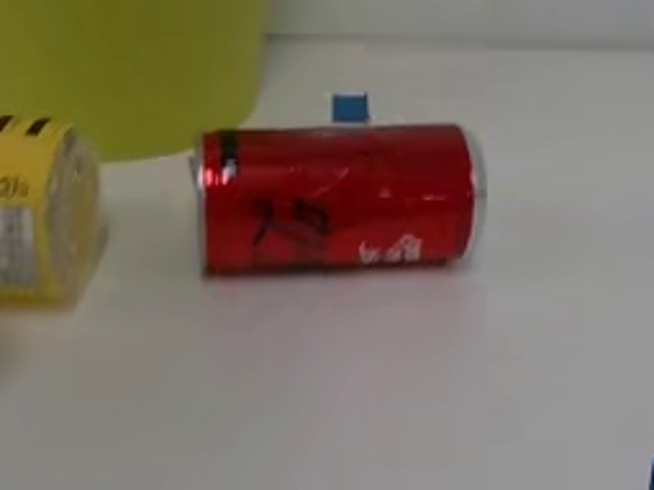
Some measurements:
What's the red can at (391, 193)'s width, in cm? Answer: 5.1 centimetres
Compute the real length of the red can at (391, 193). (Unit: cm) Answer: 10.3 centimetres
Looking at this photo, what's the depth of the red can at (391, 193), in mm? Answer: 363 millimetres
